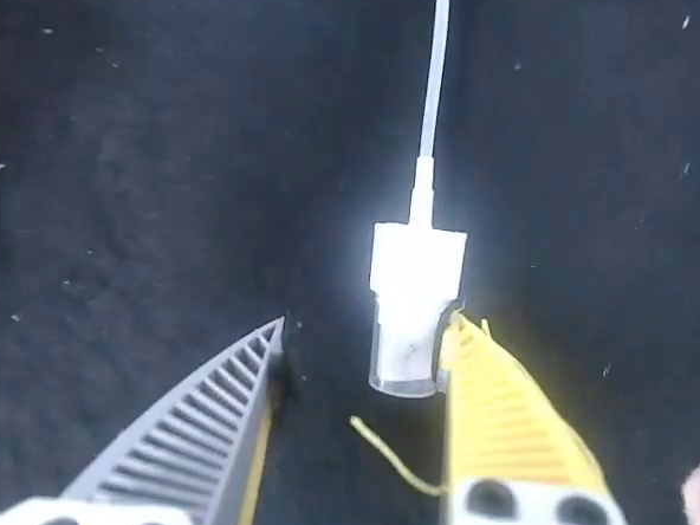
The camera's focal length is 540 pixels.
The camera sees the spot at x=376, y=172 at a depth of 14.7cm.
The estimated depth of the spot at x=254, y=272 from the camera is 14.8cm.
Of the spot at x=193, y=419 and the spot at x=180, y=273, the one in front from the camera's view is the spot at x=193, y=419.
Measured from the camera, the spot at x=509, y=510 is 7.7cm away.
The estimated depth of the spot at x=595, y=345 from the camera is 14.7cm.
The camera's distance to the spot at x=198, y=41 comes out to 14.8cm.
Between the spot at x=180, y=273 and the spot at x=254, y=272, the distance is 2.1cm.
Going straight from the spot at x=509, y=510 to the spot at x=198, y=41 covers 13.5cm.
